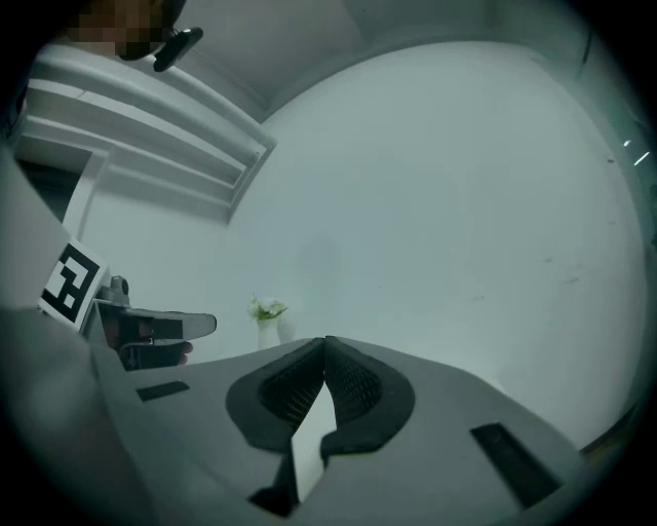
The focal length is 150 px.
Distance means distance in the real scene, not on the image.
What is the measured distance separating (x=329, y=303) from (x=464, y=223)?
505 millimetres

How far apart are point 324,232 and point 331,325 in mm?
342

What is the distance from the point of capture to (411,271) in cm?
42.4

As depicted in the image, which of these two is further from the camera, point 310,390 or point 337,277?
point 337,277

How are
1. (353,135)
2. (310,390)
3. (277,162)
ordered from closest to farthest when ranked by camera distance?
(310,390) < (353,135) < (277,162)

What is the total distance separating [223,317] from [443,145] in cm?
144.5

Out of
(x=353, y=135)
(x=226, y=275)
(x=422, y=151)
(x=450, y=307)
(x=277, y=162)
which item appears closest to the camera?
(x=450, y=307)

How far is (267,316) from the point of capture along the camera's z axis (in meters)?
0.472

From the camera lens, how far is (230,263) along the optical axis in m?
0.921

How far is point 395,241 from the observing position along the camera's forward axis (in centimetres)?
45.6

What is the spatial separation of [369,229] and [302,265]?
0.295 m

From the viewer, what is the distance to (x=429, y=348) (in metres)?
0.364

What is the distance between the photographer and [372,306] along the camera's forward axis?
46.8 centimetres

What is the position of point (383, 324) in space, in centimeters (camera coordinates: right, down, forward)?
(17.0, 19.6, 44.3)

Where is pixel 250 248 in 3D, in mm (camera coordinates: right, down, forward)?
(-435, -70, 818)

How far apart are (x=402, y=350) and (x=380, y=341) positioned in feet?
0.243

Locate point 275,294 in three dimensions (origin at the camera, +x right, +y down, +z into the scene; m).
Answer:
(-0.240, 0.154, 0.677)

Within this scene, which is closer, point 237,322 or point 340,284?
point 340,284

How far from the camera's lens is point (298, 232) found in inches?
25.72

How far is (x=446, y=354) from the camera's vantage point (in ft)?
1.106

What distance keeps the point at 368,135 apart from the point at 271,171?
23.01 inches

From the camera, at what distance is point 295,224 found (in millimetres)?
668

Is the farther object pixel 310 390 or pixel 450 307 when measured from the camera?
pixel 450 307
